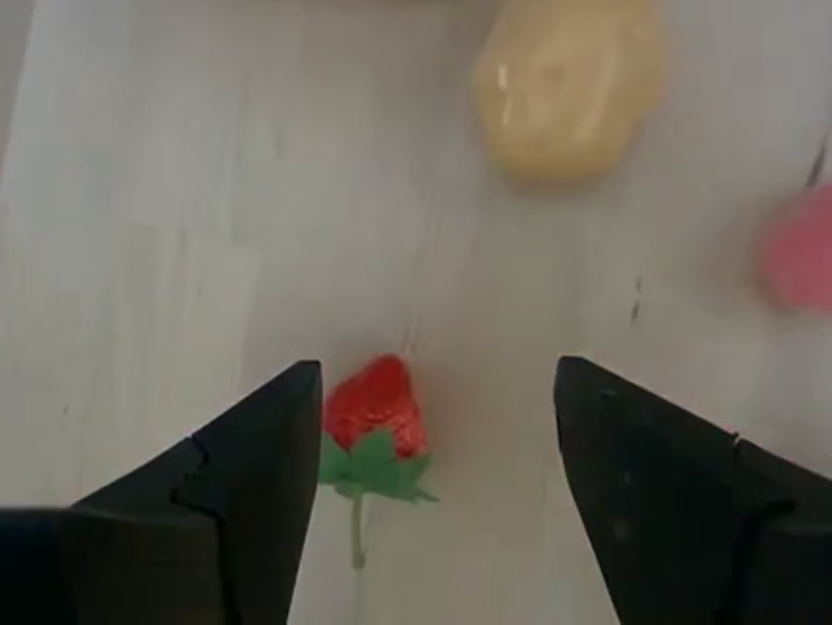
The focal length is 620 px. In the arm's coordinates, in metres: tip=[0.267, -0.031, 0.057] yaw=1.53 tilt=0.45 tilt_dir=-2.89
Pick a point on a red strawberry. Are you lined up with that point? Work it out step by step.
Red strawberry: pixel (373, 402)
Spot straight below the gripper: (438, 373)
Gap right in the picture: about -0.015 m
Gap up in the picture: about -0.006 m
Picture right, in the arm's axes = (cos(yaw), sin(yaw)) = (cos(1.53), sin(1.53)) = (0.041, 0.999)
Picture up, in the arm's axes = (-sin(yaw), cos(yaw)) = (-0.999, 0.041)
Move = gap right * picture right + gap up * picture up = -0.015 * (0.041, 0.999) + (-0.006) * (-0.999, 0.041) = (0.005, -0.015) m
New position = tip + move = (0.267, -0.031) + (0.005, -0.015) = (0.272, -0.046) m
Distance to move = sqrt(0.005^2 + (-0.015)^2) = 0.016 m
Lined up (within 0.02 m)? 0.016 < 0.02, so yes
